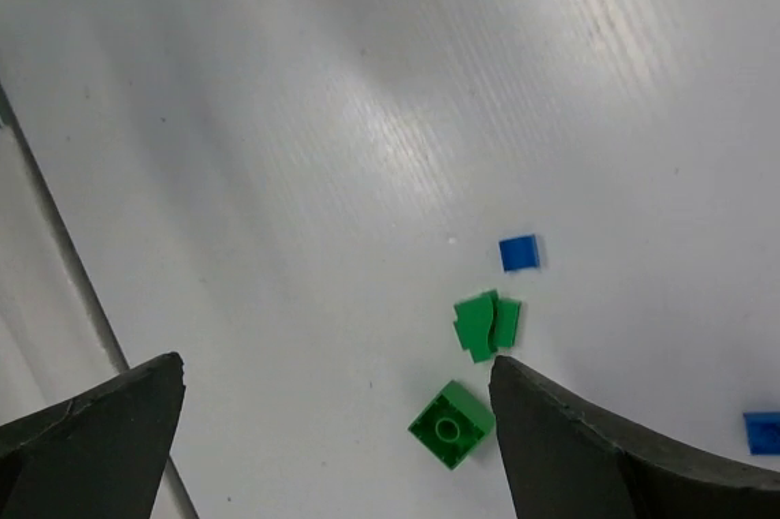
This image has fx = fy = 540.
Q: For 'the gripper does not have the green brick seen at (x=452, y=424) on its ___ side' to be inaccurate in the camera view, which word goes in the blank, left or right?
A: right
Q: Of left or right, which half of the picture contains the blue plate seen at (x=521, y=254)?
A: right
